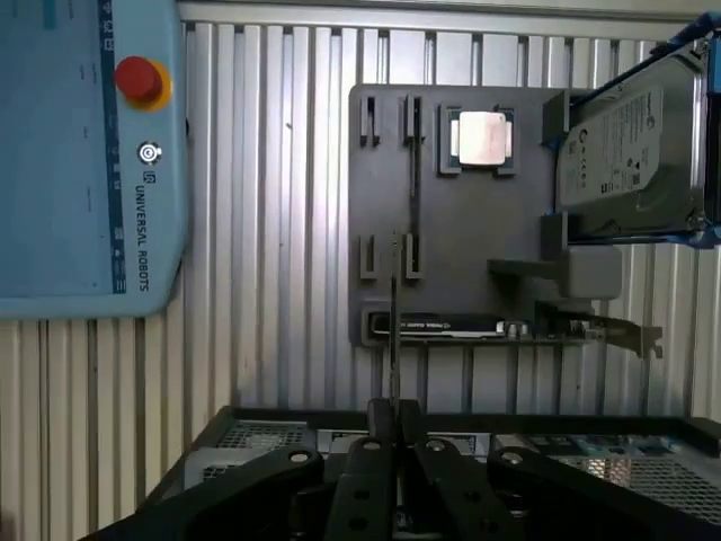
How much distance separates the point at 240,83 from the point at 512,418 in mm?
361

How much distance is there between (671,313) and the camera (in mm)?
390

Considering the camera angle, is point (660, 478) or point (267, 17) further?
point (267, 17)

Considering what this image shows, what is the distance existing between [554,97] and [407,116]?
0.387ft

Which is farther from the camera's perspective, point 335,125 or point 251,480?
point 335,125

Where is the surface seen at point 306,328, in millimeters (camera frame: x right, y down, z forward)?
(-45, 45, 377)

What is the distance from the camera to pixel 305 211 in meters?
0.373

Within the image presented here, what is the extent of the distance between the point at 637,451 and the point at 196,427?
356 millimetres

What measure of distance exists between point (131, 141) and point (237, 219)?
0.096 metres

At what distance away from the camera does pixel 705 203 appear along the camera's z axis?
0.226 metres

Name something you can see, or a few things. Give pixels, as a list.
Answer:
- ram [394,321]

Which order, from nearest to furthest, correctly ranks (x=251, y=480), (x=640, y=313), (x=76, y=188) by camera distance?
1. (x=251, y=480)
2. (x=76, y=188)
3. (x=640, y=313)

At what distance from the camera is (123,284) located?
13.30 inches

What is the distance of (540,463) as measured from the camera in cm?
9.7

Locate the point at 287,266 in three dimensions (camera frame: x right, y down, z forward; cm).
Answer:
(-6.0, -0.8, 37.4)

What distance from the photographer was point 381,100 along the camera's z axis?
1.188ft

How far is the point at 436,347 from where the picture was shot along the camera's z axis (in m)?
0.382

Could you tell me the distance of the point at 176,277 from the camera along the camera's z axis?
370mm
